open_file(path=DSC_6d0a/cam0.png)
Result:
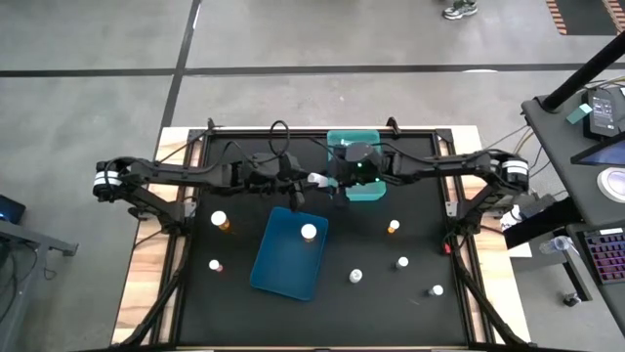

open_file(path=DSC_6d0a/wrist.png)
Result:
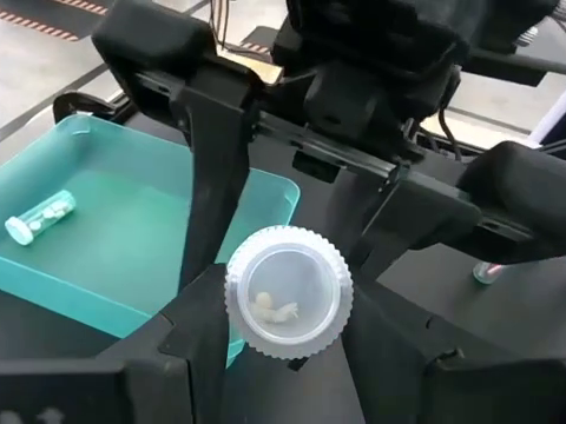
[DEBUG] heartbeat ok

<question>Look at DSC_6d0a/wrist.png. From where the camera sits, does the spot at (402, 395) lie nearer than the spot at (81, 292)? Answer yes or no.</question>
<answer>Yes</answer>
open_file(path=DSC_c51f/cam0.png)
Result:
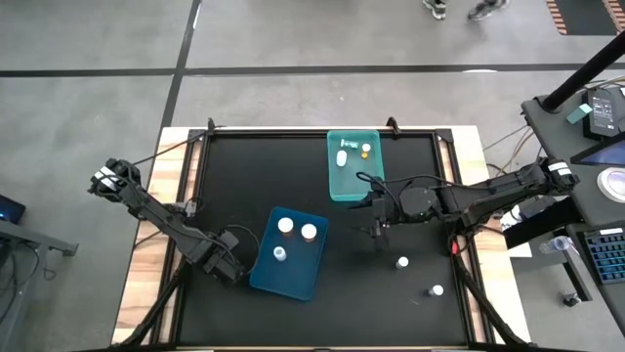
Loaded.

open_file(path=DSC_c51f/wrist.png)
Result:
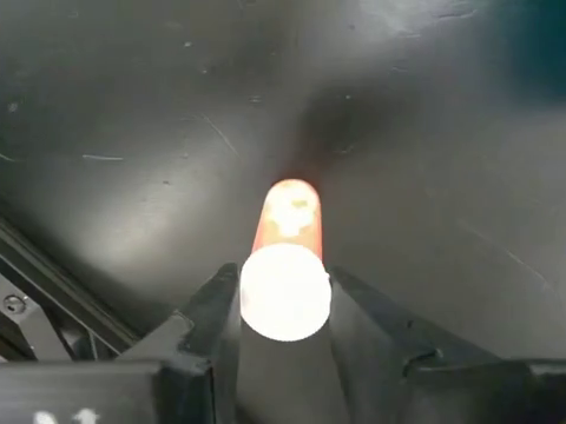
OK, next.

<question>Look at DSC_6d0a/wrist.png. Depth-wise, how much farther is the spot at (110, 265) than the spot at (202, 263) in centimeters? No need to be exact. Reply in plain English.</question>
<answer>The spot at (110, 265) sits 20 centimeters further back.</answer>
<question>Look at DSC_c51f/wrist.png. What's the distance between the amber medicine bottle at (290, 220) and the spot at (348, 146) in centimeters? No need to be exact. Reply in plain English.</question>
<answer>approx 5 centimeters</answer>
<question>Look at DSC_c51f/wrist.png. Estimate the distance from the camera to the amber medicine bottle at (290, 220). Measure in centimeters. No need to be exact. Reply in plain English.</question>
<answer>It's 12 centimeters away.</answer>
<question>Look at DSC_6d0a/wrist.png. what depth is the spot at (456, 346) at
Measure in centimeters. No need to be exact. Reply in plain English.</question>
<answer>I'd say 6 centimeters.</answer>
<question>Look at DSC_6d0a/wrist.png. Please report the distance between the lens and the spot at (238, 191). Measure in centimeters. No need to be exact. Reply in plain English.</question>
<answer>15 centimeters from the camera.</answer>
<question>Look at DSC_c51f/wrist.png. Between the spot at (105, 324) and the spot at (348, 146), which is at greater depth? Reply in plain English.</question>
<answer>It's the spot at (105, 324).</answer>
